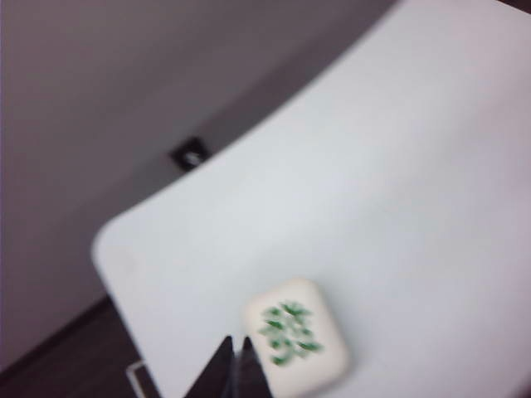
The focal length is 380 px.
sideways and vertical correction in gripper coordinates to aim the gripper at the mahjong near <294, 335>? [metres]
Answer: Right: 0.029 m; down: 0.209 m.
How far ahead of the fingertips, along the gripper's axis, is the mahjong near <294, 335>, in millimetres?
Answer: About 189 mm.
